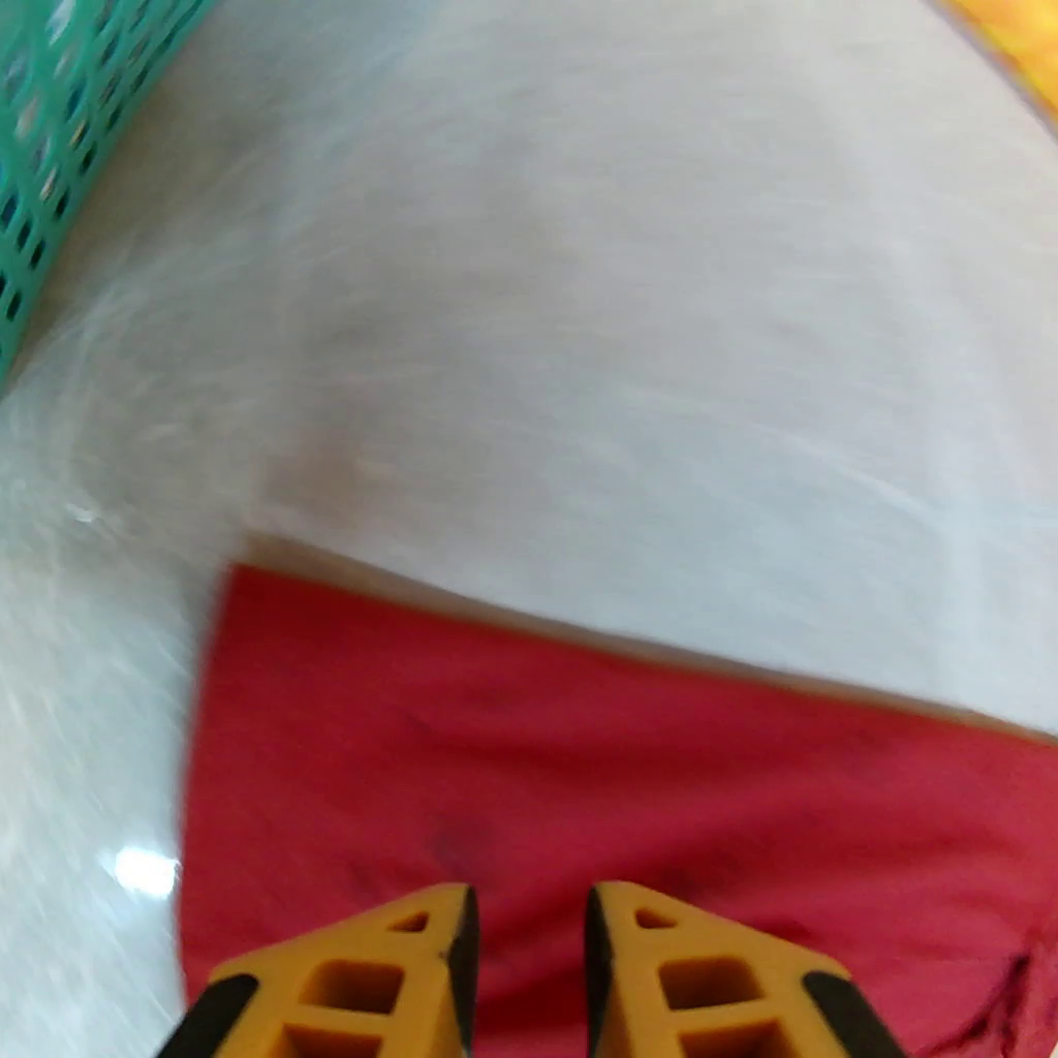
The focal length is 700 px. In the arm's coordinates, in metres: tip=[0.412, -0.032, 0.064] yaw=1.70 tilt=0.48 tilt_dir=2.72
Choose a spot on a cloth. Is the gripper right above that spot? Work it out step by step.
Cloth: pixel (376, 751)
Where the gripper would land: (407, 746)
Gap right in the image ≈ -0.007 m
Gap up in the image ≈ 0.000 m
Image right, in the arm's axes = (cos(yaw), sin(yaw)) = (cos(1.70), sin(1.70)) = (-0.129, 0.992)
Image up, in the arm's axes = (-sin(yaw), cos(yaw)) = (-0.992, -0.129)
Move = gap right · image right + gap up · image up = -0.007 · (-0.129, 0.992) + 0.000 · (-0.992, -0.129) = (0.001, -0.007) m
Goal = tip + move = (0.412, -0.032) + (0.001, -0.007) = (0.413, -0.039) m
Distance to move = √(0.001² + (-0.007)²) = 0.007 m
Lined up (within 0.02 m)? 0.007 < 0.02, so yes
